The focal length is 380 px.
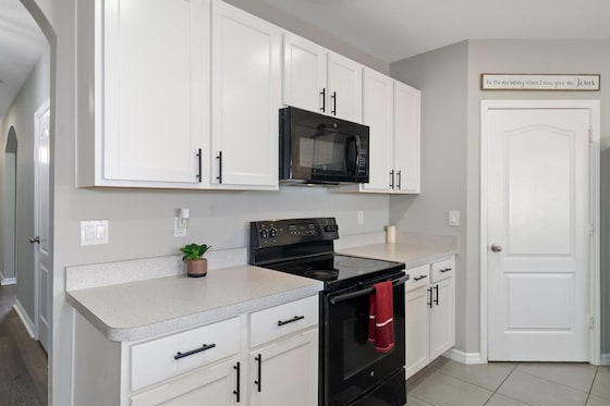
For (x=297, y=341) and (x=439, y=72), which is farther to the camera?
(x=439, y=72)

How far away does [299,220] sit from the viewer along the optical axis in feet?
8.25

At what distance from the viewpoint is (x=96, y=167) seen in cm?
147

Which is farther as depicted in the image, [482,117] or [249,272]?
[482,117]

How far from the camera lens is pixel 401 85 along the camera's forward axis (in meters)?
3.00

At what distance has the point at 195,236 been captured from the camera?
2.06 m

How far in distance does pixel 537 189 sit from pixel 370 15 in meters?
1.84

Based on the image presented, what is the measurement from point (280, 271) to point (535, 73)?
2536mm

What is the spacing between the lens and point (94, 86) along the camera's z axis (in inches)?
58.3

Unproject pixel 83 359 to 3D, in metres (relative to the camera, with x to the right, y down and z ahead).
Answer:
(-0.91, 0.65, 1.54)

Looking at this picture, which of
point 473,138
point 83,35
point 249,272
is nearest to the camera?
point 83,35

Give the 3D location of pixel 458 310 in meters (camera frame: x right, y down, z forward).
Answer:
(1.23, 0.86, 3.01)

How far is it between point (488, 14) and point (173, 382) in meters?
2.86

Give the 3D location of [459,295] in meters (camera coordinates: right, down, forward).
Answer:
(1.23, 0.74, 3.01)

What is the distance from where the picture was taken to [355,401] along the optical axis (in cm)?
195

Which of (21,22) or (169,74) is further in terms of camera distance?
(21,22)

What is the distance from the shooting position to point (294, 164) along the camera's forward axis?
6.74 ft

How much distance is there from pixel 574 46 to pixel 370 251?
2239mm

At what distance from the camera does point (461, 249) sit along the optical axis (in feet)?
9.87

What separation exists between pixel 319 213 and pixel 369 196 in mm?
677

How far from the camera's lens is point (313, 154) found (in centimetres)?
217

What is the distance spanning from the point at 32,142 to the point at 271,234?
2753 mm

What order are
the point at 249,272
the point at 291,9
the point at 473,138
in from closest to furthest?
the point at 249,272, the point at 291,9, the point at 473,138
